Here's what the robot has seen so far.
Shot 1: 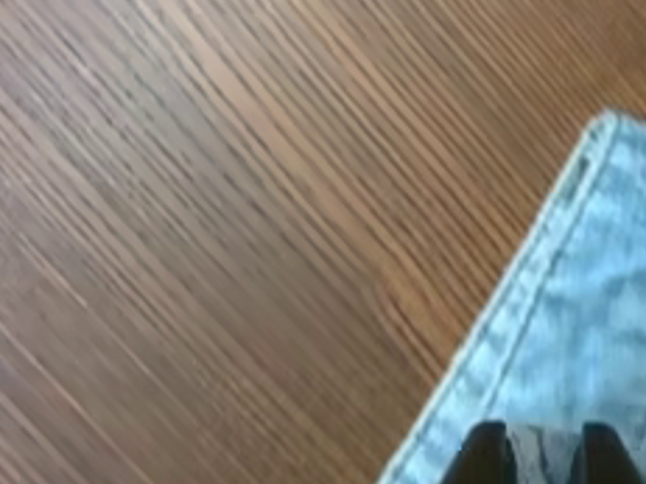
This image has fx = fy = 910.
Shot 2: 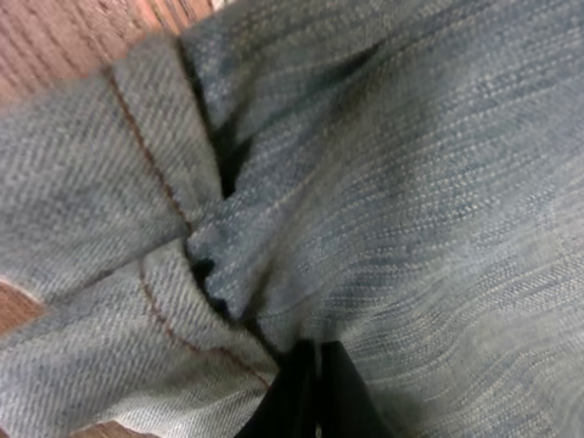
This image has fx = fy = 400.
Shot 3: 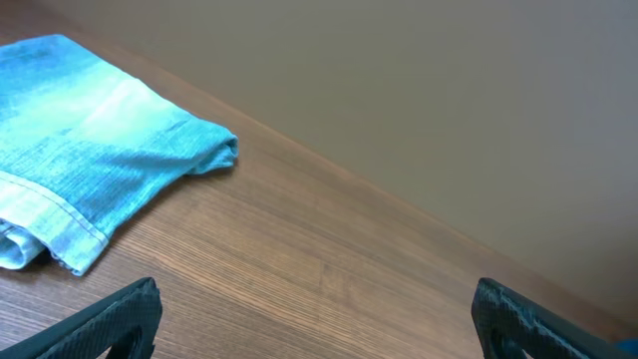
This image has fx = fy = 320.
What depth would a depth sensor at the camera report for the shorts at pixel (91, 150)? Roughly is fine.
The depth is 28 centimetres.
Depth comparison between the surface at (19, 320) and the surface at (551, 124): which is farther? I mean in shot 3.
The surface at (551, 124), it's more distant.
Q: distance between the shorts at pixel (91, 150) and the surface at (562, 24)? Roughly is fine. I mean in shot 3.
Just about 63 centimetres.
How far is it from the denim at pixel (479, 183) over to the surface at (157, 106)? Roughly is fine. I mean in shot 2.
The distance is about 7 centimetres.
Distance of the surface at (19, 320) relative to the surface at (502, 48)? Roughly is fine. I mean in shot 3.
Around 64 centimetres, point to point.
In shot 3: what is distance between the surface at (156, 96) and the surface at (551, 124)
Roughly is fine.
Roughly 63 centimetres in a straight line.
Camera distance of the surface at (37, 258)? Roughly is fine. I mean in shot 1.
About 22 centimetres from the camera.
